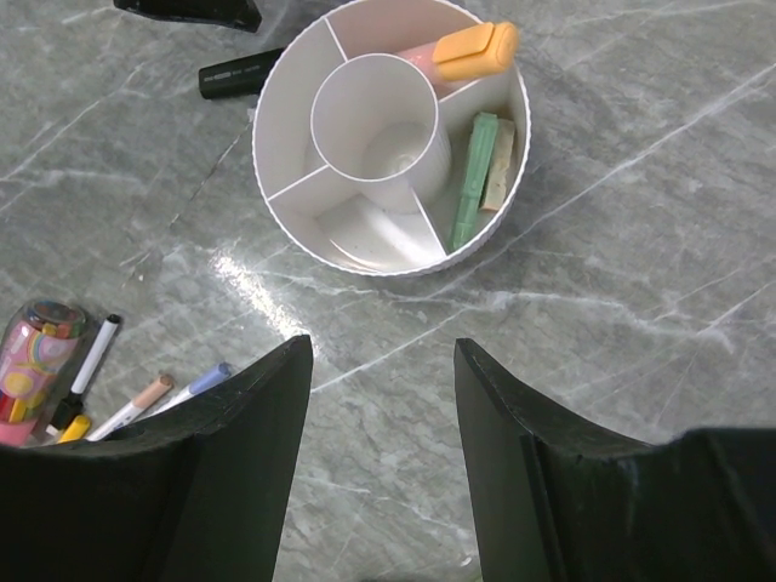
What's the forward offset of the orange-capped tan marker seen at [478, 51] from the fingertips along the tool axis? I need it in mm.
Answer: 149 mm
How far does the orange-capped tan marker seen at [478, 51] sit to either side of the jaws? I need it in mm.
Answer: 43 mm right
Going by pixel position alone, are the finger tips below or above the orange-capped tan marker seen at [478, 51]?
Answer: below
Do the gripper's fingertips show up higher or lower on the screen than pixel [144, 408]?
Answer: higher
